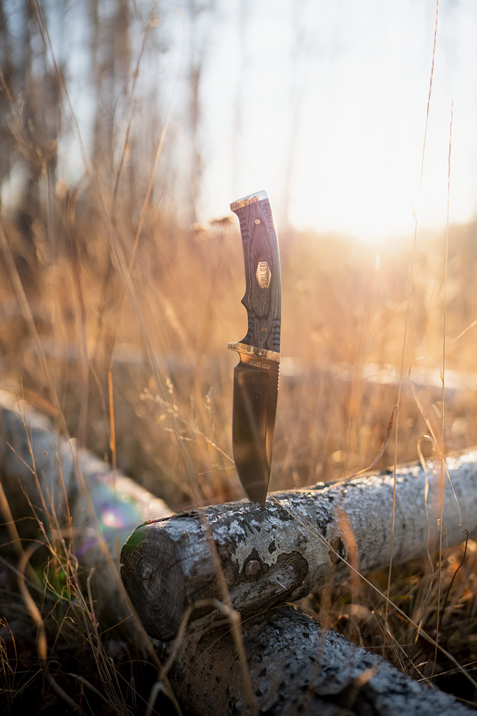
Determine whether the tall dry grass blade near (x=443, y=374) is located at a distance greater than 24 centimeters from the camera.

Yes.

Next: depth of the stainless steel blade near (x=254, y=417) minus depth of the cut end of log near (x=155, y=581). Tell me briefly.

The stainless steel blade near (x=254, y=417) is farther by 6.9 centimeters.

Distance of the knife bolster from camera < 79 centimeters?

Yes.

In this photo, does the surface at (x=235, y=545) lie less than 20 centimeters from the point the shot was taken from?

No.

